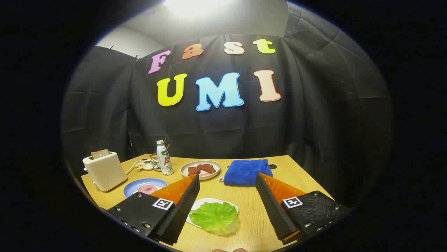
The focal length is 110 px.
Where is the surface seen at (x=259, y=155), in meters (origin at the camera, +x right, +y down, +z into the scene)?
(0.240, 0.211, 0.799)

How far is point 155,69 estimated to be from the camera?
863 millimetres

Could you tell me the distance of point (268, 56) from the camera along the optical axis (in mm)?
729

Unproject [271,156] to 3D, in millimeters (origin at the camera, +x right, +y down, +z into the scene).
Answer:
(333, 221, 791)

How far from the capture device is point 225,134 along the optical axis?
0.817m

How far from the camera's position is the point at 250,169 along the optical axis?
0.426 m

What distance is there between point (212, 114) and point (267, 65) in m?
0.647

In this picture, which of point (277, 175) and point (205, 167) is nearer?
point (277, 175)

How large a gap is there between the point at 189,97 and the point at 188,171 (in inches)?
25.15

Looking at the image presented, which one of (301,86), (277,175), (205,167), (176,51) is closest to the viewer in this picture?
(277,175)

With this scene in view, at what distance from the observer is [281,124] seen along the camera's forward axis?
0.765 meters

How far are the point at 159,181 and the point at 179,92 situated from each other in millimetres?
788

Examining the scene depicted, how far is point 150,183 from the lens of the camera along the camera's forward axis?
0.360m

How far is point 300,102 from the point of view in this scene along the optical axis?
0.715m

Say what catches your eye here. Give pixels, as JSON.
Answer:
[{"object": "leafy greens", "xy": [214, 217]}]

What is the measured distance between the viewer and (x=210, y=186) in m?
0.410

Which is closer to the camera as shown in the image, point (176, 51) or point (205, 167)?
point (205, 167)

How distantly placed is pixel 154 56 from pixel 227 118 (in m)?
1.251
